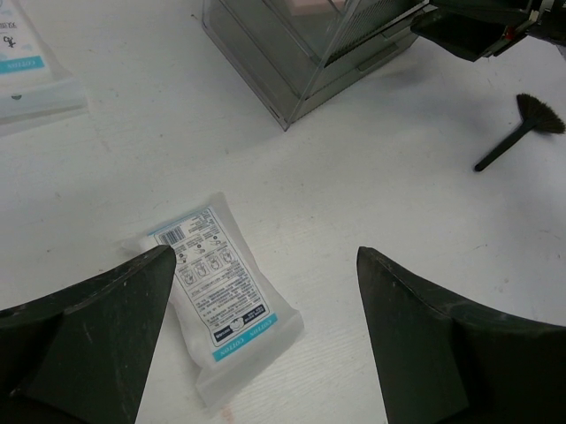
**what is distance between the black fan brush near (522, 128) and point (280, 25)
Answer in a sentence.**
Going straight from the black fan brush near (522, 128) to point (280, 25) covers 395 mm.

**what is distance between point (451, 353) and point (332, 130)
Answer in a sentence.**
Going straight from point (451, 353) to point (332, 130) covers 375 mm.

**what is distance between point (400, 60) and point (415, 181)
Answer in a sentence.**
Going straight from point (400, 60) to point (415, 181) covers 181 mm.

